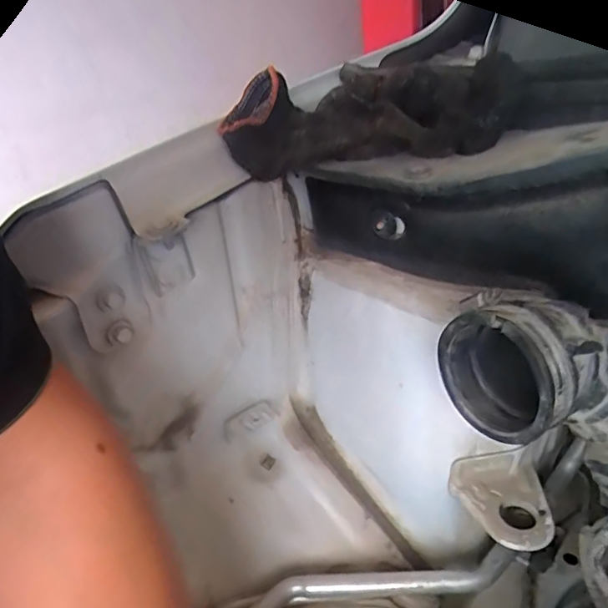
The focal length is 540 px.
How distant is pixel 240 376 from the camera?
448 mm

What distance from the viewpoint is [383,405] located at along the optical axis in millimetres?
443

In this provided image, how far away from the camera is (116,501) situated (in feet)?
0.778

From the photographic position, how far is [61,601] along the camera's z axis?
0.218 metres

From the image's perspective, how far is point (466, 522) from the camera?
0.444 metres

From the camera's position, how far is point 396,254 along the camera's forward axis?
0.403 m

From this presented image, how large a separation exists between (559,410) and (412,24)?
1.753 meters

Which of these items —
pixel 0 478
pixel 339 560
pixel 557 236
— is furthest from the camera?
pixel 339 560

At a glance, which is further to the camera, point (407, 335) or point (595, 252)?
point (407, 335)

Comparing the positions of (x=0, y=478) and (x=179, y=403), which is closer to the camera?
(x=0, y=478)

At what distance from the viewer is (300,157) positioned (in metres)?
0.393

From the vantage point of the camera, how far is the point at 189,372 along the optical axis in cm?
41.2

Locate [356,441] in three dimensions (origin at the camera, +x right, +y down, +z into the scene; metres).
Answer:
(0.046, 0.122, 0.478)

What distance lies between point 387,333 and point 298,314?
0.298ft

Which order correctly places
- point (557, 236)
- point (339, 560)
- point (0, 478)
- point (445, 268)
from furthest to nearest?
1. point (339, 560)
2. point (445, 268)
3. point (557, 236)
4. point (0, 478)

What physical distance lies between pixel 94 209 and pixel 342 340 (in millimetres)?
218

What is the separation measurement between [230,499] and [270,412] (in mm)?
78

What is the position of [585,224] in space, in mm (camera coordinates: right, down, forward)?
(170, -48, 325)

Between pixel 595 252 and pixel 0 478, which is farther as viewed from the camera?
pixel 595 252

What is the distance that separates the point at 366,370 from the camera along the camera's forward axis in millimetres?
441

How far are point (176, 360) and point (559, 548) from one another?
1.404 feet

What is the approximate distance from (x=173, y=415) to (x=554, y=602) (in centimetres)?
42.1

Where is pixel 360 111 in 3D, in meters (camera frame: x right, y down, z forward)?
(0.042, -0.142, 0.396)
